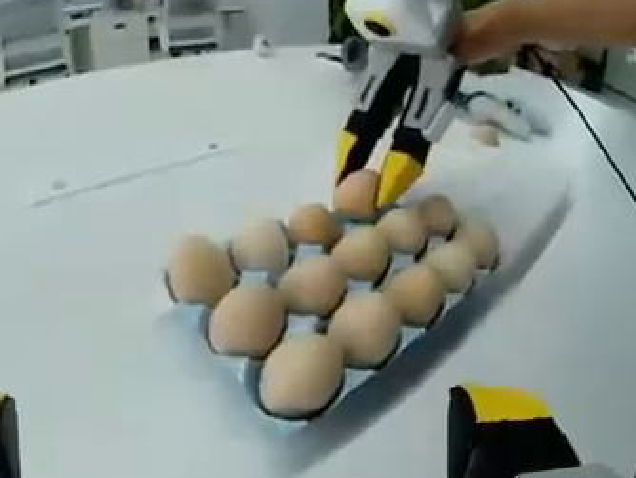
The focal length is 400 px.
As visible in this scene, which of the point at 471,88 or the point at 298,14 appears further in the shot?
the point at 298,14

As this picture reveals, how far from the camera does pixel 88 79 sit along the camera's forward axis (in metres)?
0.755

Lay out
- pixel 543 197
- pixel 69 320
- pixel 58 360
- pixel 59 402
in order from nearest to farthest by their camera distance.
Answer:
pixel 59 402
pixel 58 360
pixel 69 320
pixel 543 197

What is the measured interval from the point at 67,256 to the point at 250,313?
0.195m

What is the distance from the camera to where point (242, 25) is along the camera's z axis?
2818 mm

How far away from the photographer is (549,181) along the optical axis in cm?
54.9

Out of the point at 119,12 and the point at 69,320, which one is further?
the point at 119,12

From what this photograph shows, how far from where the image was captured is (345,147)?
33.5 centimetres

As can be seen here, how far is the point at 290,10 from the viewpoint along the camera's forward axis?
9.007ft

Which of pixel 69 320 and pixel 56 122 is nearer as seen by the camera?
pixel 69 320

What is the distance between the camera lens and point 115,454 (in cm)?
18.0

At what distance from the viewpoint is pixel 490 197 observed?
1.572 feet

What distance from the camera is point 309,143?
54.4 cm

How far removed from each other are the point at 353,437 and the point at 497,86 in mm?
1157

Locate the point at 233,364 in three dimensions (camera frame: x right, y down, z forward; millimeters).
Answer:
(-43, 68, 207)

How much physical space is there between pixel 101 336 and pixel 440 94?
0.303 m

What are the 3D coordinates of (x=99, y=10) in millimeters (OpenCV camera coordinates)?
(-1540, -1705, 2317)

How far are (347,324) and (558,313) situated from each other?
232mm

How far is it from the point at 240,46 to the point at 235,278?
120.74 inches

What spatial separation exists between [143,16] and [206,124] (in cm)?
223.6

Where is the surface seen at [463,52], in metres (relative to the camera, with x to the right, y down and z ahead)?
(0.125, -0.143, 0.286)

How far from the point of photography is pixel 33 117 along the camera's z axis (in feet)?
1.804

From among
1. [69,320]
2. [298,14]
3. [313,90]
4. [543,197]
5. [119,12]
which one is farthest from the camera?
[298,14]
